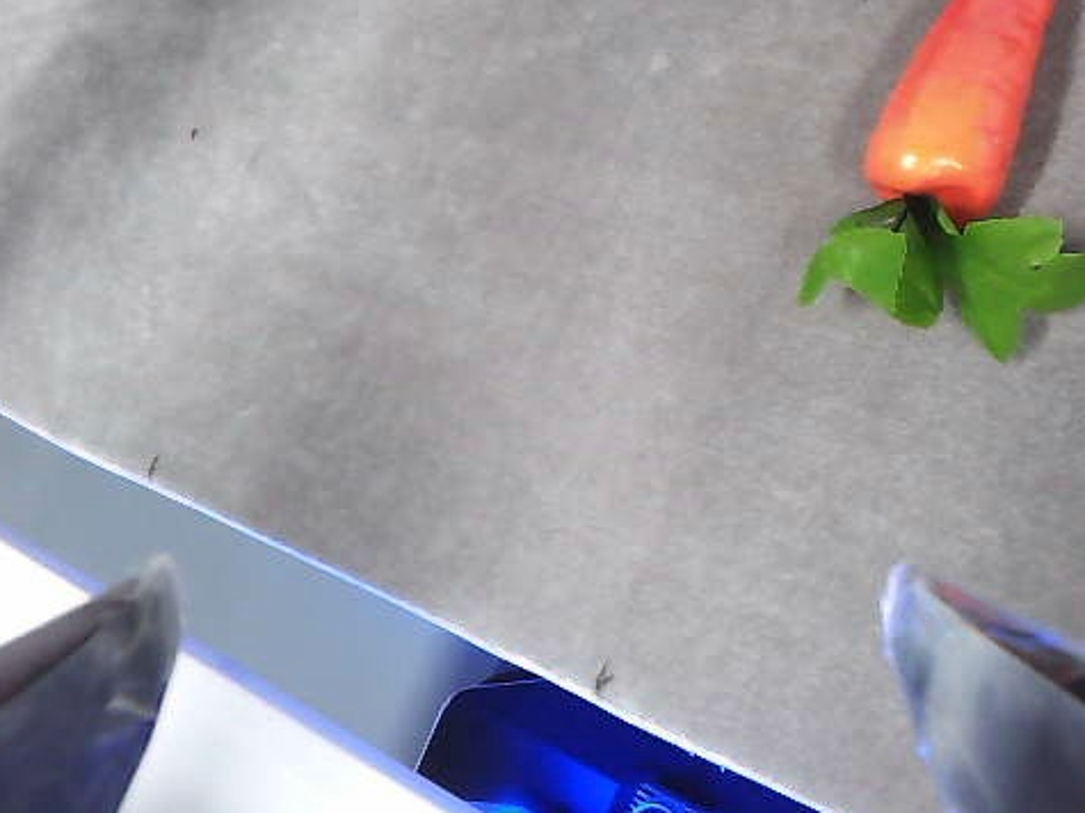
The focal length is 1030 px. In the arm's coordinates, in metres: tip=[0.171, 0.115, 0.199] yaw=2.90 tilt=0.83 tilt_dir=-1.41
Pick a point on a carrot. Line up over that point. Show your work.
Carrot: at (942, 147)
Where the gripper would land: (797, 714)
Error right in the image ≈ 0.061 m
Error up in the image ≈ 0.151 m
Image right, in the arm's axes = (cos(yaw), sin(yaw)) = (cos(2.90), sin(2.90)) = (-0.971, 0.239)
Image up, in the arm's axes = (-sin(yaw), cos(yaw)) = (-0.239, -0.971)
Move = error right × image right + error up × image up = 0.061 × (-0.971, 0.239) + 0.151 × (-0.239, -0.971) = (-0.095, -0.132) m
Target = tip + move = (0.171, 0.115) + (-0.095, -0.132) = (0.076, -0.017) m
Distance to move = √((-0.095)² + (-0.132)²) = 0.163 m
Lined up to begin with (within 0.02 m)? 0.163 ≥ 0.02, so no
